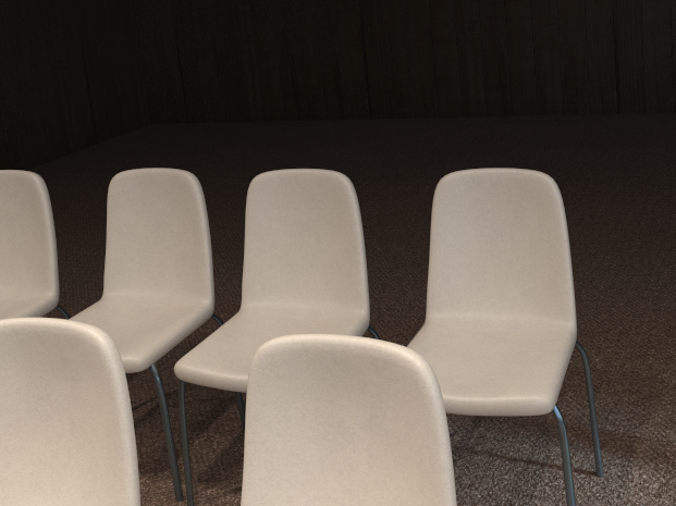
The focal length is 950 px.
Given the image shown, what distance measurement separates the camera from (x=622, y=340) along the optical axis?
3644 mm

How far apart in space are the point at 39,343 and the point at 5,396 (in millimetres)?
154

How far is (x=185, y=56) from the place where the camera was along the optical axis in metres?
8.94

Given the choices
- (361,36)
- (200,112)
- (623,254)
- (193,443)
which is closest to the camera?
(193,443)

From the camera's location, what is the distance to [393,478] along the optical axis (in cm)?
172

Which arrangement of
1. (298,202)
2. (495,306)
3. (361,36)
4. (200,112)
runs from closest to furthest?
(495,306) → (298,202) → (361,36) → (200,112)

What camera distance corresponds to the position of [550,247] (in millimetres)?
2671

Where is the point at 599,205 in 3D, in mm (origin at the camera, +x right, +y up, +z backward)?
(1445, 266, -5264)

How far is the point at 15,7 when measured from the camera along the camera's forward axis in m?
7.61

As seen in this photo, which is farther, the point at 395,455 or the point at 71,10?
the point at 71,10

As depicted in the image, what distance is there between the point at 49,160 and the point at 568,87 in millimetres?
4374

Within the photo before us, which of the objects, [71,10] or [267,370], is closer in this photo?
[267,370]

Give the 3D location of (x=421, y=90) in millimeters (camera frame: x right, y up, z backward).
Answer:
(721, 1392, -8092)

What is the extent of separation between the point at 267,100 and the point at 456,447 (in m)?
6.11

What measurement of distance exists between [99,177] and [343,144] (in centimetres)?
189

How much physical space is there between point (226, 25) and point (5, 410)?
7052 mm

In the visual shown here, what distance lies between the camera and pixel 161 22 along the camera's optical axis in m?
8.93

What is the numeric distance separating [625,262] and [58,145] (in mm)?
5397

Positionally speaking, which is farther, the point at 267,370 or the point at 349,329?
the point at 349,329

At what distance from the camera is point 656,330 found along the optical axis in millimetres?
3691

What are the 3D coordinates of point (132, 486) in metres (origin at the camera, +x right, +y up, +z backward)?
(-0.39, -0.44, -1.90)

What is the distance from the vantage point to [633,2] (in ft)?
23.4

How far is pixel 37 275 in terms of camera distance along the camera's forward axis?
343 centimetres
